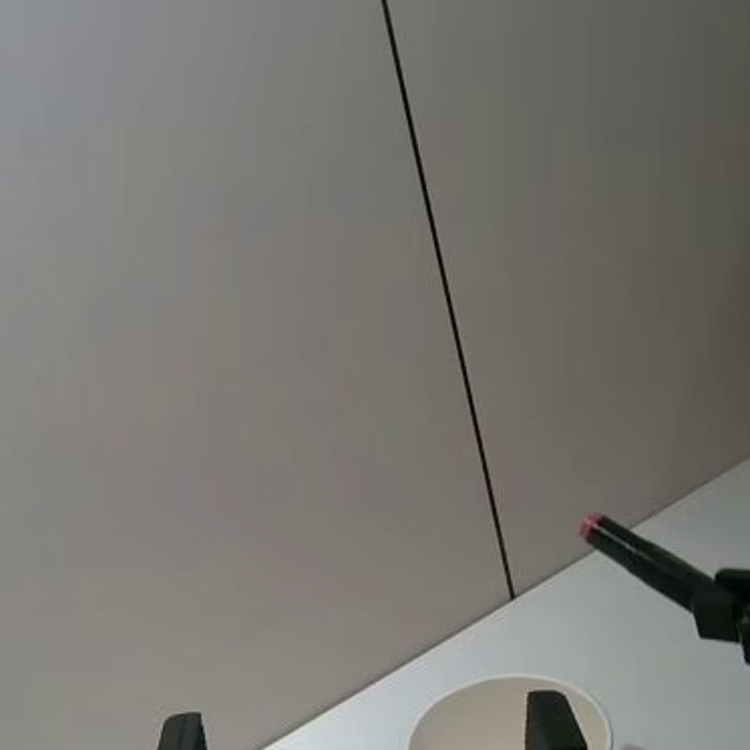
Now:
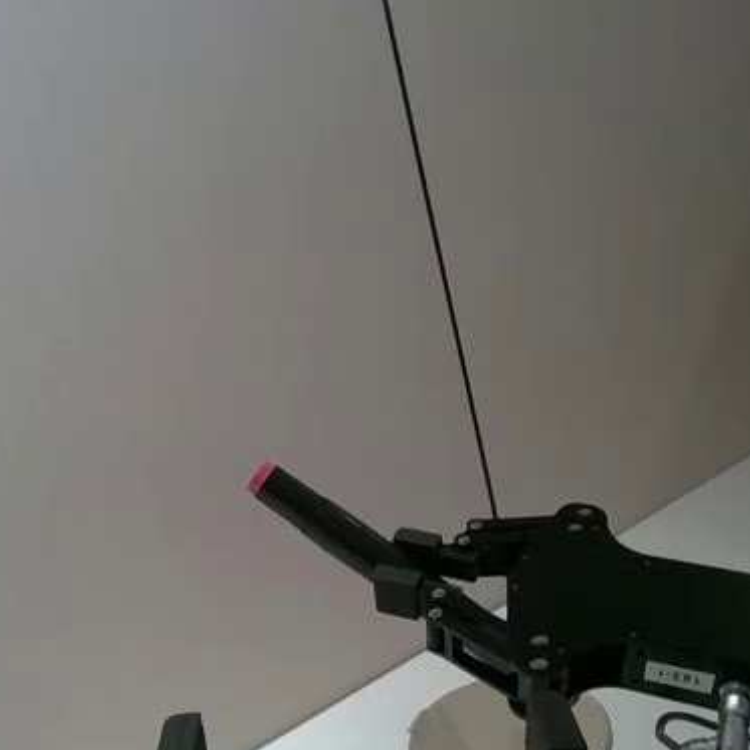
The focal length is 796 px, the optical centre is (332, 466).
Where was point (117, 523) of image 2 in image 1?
[119, 524]
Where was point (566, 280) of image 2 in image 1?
[566, 280]
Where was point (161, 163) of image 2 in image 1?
[162, 166]
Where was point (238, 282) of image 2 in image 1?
[238, 283]
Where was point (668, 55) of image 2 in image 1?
[668, 55]
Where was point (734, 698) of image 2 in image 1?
moved
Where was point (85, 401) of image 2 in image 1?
[86, 402]
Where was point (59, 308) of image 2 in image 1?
[60, 310]
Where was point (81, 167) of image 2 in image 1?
[82, 170]
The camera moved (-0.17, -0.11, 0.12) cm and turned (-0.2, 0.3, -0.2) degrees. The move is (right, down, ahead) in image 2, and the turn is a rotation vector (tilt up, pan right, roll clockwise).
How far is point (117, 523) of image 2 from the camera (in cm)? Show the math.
In image 1: (119, 524)
Lens distortion: small
With the camera's turn undone = (119, 524) rotated by (0.2, -0.3, 0.2) degrees = (114, 521)
Shift in x = 114 - 117 = -3 px, too small to triangulate
Depth by eye ≈ 46.4 cm
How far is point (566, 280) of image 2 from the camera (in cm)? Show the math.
In image 1: (566, 280)
Lens distortion: small
With the camera's turn undone = (566, 280) rotated by (0.2, -0.3, 0.2) degrees = (562, 278)
Shift in x = 562 - 566 = -4 px, too small to triangulate
Depth by eye ≈ 59.6 cm
